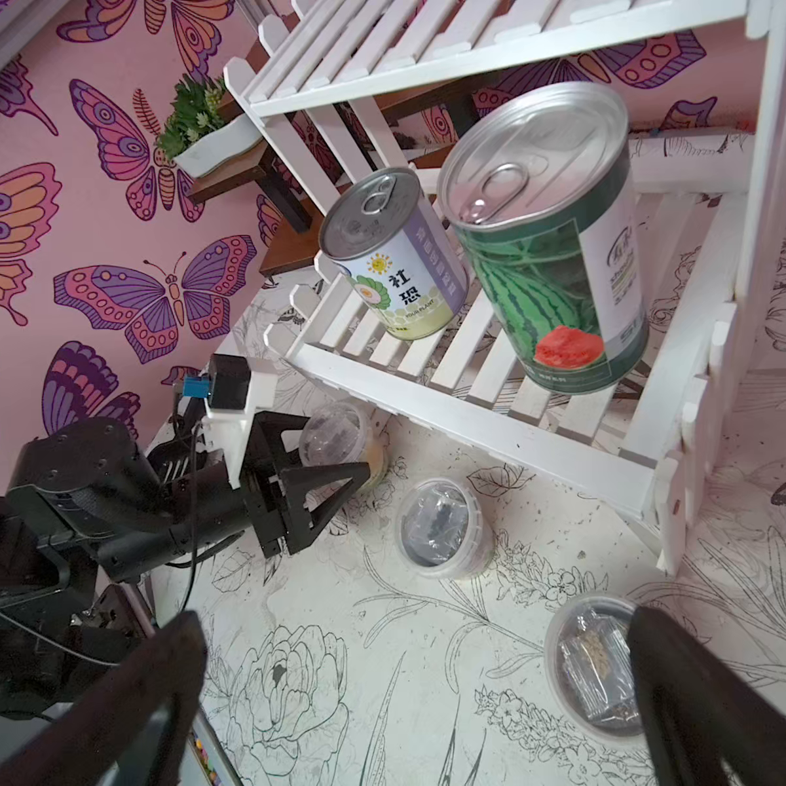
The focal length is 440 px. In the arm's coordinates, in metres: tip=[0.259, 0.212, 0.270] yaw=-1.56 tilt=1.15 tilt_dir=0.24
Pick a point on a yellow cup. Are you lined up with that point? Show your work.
Yellow cup: at (335, 433)
Going straight down, the gripper lands at: (585, 695)
Gap right in the picture ≈ -0.182 m
Gap up in the picture ≈ 0.190 m
Picture right, in the arm's axes = (cos(yaw), sin(yaw)) = (cos(-1.56), sin(-1.56)) = (0.011, -1.000)
Picture up, in the arm's axes = (-sin(yaw), cos(yaw)) = (1.000, 0.011)
Move = gap right × picture right + gap up × picture up = -0.182 × (0.011, -1.000) + 0.190 × (1.000, 0.011) = (0.188, 0.184) m
Target = tip + move = (0.259, 0.212) + (0.188, 0.184) = (0.447, 0.396) m
Distance to move = √(0.188² + 0.184²) = 0.263 m
Lined up (within 0.02 m)? 0.263 ≥ 0.02, so no
